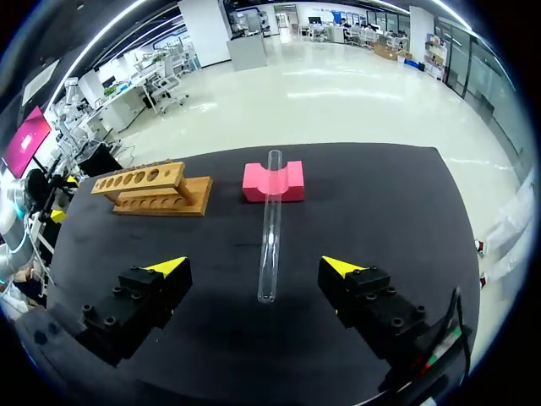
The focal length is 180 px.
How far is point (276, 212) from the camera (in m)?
0.234
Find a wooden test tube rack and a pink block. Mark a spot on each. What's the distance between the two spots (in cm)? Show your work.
Wooden test tube rack: at (147, 183), depth ≈ 20.3 cm
Pink block: at (288, 185), depth ≈ 22.2 cm
Offset across the image ≈ 18.4 cm
Depth offset = 22.2 - 20.3 = 1.9 cm
Distance = sqrt(offset across the image^2 + depth offset^2) = sqrt(18.4^2 + 1.9^2) = 18.5 cm
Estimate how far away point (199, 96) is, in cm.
260.5
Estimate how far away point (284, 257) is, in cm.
20.7
